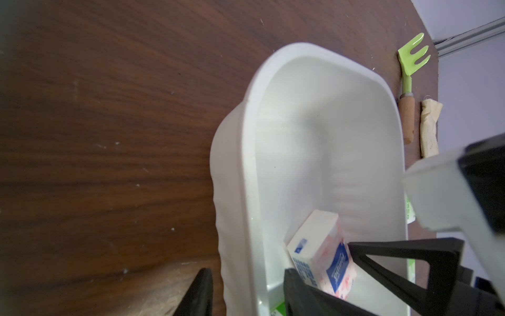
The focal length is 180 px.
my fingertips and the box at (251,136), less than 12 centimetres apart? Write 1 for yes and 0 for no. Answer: 1
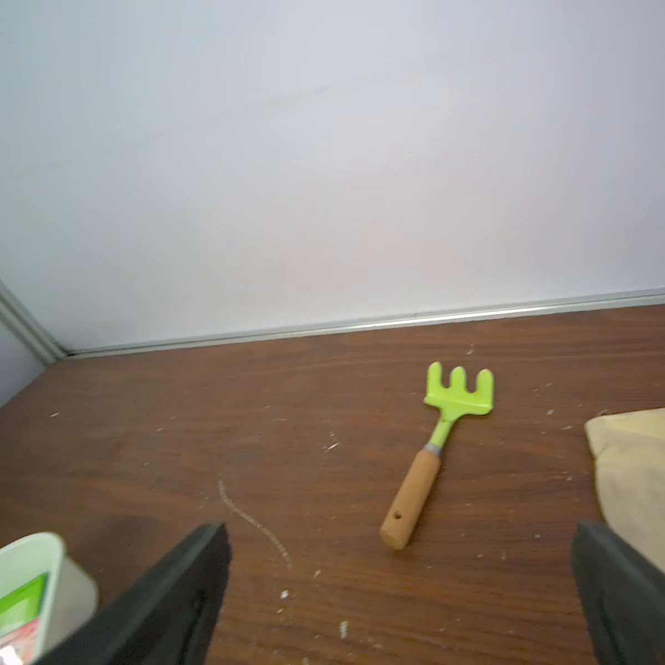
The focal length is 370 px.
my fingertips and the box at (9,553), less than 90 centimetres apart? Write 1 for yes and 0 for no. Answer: 1
